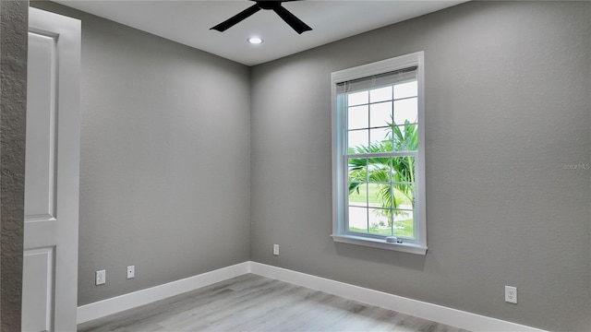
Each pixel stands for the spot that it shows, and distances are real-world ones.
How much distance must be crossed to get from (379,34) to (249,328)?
2.89 meters

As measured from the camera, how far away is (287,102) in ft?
13.1

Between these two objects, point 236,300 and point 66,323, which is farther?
point 236,300

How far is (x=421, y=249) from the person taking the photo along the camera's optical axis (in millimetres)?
2904

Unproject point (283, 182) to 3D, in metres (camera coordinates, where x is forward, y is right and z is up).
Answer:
(3.98, -0.14, -0.19)

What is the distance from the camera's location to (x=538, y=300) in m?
2.39

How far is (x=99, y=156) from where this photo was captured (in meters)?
2.95

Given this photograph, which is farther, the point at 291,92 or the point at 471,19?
the point at 291,92

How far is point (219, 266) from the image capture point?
3.94 metres

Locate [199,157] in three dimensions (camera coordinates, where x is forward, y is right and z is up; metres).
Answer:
(3.75, -1.08, 0.10)

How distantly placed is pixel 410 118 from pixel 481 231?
1.14m

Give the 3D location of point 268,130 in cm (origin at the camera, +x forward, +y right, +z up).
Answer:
(416, -34, 44)

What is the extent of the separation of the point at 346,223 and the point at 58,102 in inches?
104

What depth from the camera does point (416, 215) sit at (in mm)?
2988

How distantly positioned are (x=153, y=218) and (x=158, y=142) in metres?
0.76

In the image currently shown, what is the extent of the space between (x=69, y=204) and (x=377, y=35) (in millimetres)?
2930

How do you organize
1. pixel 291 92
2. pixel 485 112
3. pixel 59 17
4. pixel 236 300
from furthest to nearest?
pixel 291 92
pixel 236 300
pixel 485 112
pixel 59 17

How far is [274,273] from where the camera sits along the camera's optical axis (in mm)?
4020

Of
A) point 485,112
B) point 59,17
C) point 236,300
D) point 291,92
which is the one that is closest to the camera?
point 59,17

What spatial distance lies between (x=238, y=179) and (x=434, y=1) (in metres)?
2.79

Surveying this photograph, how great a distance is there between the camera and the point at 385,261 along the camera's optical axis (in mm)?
3148

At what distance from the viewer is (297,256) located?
3.84 metres

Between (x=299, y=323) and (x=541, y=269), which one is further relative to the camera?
(x=299, y=323)
